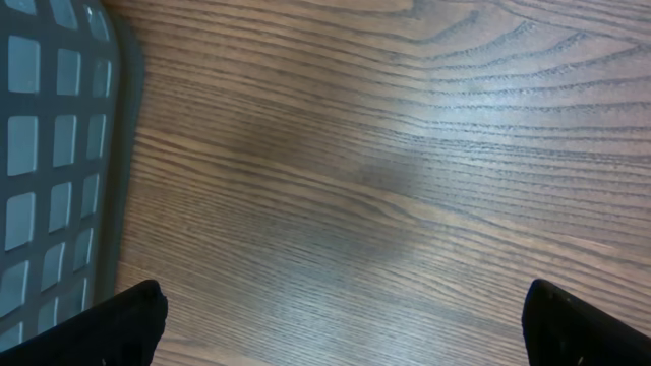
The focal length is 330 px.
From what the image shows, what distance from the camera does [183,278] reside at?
0.261m

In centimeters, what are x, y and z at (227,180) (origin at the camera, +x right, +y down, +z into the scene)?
(-7.2, -0.3, 24.0)

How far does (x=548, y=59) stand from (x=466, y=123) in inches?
2.33

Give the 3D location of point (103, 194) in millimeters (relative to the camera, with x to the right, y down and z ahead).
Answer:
(-144, 7, 212)

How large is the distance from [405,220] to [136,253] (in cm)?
21.1

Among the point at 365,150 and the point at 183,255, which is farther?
the point at 183,255

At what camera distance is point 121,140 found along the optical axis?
0.234 metres

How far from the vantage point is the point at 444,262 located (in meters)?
0.229

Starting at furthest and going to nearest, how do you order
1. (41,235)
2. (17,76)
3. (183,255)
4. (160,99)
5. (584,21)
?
1. (183,255)
2. (160,99)
3. (584,21)
4. (41,235)
5. (17,76)

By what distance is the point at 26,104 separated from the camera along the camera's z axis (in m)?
0.142

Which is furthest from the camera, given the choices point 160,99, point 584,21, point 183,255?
point 183,255

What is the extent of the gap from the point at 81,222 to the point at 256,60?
14.8 centimetres

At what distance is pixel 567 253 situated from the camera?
8.52 inches

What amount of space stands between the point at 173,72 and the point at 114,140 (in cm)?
6.2

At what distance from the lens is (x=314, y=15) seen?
21.1 centimetres

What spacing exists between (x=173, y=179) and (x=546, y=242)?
265mm

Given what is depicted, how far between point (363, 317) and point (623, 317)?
173 mm

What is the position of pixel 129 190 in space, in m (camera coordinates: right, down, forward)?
(-0.152, 0.005, 0.253)

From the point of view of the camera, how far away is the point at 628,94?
0.195 meters

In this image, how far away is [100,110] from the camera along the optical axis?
7.45 inches

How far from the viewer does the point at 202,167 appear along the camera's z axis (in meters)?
0.241

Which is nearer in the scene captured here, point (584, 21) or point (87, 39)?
point (87, 39)
